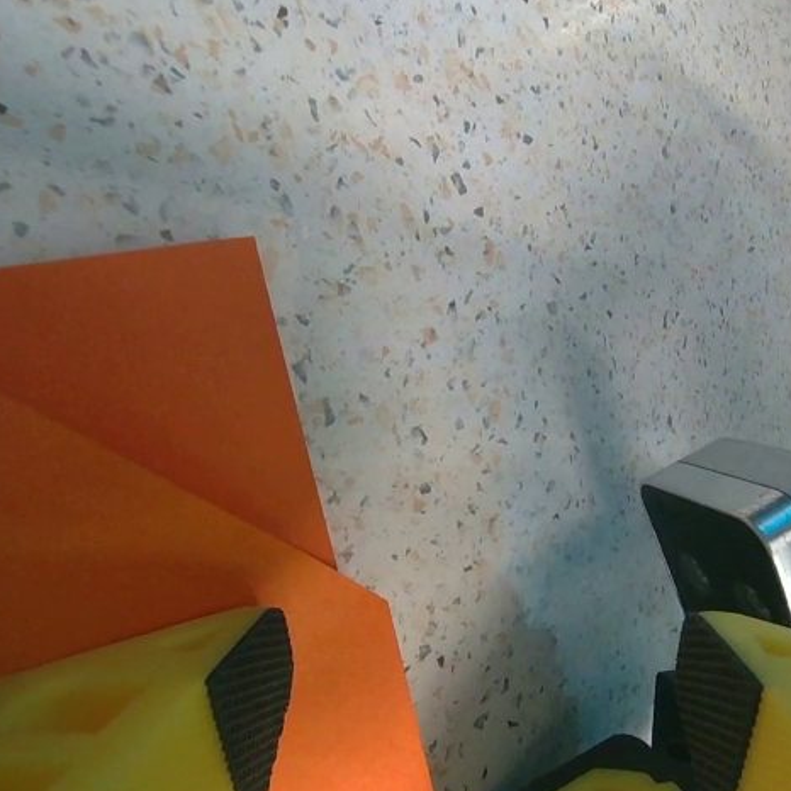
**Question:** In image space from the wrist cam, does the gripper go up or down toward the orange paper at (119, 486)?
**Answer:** Up.

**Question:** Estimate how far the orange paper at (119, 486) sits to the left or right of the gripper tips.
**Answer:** 4.3 centimeters to the left.

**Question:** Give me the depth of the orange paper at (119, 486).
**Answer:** About 7.8 centimeters.

